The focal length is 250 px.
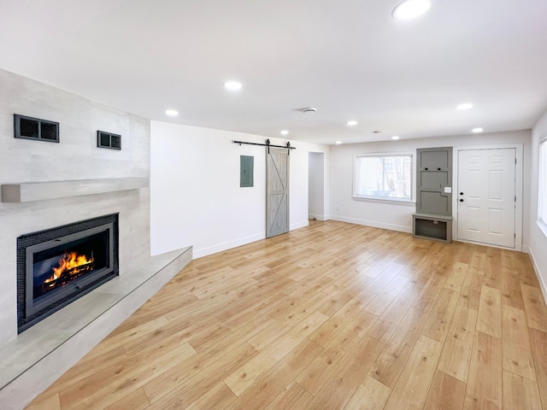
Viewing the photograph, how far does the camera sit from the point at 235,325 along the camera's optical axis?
262cm

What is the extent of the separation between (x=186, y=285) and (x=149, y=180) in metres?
1.69

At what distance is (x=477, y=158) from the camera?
5395mm

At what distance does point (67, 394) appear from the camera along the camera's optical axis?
5.83 feet

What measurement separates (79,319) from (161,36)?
241 centimetres

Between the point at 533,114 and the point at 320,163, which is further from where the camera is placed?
the point at 320,163

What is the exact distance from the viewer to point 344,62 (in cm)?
183

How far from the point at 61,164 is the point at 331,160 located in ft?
22.2

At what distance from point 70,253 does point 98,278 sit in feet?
1.40

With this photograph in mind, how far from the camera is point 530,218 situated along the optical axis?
4703 millimetres

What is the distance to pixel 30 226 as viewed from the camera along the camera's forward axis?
7.02ft

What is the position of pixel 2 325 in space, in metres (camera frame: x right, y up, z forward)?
(-2.04, -0.91, 1.91)

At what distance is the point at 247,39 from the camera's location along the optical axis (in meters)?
1.52

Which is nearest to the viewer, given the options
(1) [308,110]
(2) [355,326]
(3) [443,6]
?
(3) [443,6]

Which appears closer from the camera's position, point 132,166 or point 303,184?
point 132,166

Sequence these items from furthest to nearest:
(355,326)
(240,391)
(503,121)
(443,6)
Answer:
(503,121) > (355,326) > (240,391) > (443,6)

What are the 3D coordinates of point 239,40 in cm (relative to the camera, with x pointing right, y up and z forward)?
(-20, 99, 153)

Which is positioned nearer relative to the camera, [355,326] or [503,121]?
[355,326]

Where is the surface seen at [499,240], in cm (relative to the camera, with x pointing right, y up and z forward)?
(466, -73, 525)

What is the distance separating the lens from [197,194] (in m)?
4.52

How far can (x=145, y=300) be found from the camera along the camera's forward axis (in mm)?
3061

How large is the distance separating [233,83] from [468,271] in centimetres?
444

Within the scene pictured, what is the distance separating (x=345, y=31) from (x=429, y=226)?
19.6 ft
